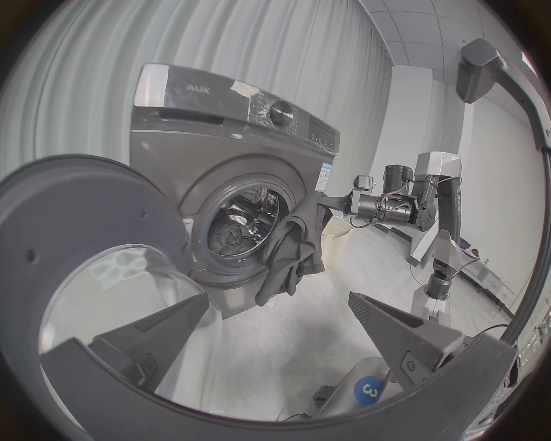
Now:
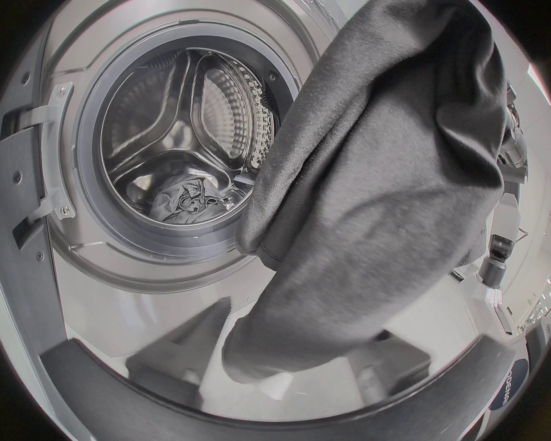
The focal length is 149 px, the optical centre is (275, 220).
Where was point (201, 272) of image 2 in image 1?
[243, 278]
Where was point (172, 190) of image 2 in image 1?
[222, 232]
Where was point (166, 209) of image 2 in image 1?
[220, 244]
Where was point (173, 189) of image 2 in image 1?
[222, 231]
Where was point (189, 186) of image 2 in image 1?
[232, 230]
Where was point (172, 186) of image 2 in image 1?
[221, 229]
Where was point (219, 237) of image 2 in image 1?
[252, 260]
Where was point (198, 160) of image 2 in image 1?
[234, 209]
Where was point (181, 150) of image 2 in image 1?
[223, 205]
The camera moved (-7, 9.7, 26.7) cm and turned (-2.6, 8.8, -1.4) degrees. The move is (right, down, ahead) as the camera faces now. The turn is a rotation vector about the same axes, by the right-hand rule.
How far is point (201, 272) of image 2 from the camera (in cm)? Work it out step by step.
In image 1: (243, 278)
Lens distortion: too large to triangulate
Estimated depth: about 25.4 cm
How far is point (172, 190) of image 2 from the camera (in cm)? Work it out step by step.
In image 1: (222, 232)
Lens distortion: too large to triangulate
Estimated depth: about 34.5 cm
